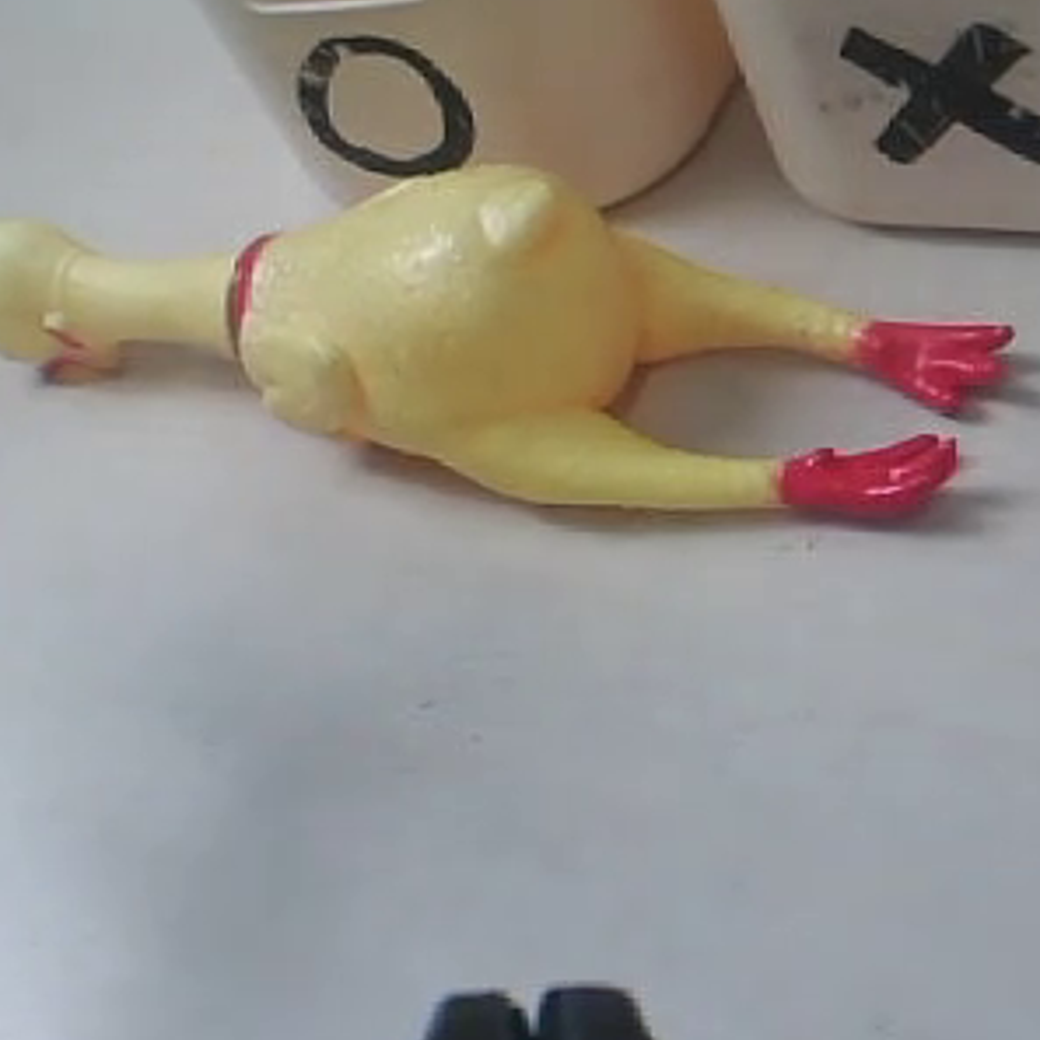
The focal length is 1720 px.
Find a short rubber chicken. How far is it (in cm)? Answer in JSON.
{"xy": [456, 323], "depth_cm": 45.9}
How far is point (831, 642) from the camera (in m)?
0.429
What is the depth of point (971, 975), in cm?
36.5
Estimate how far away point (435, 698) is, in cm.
46.5
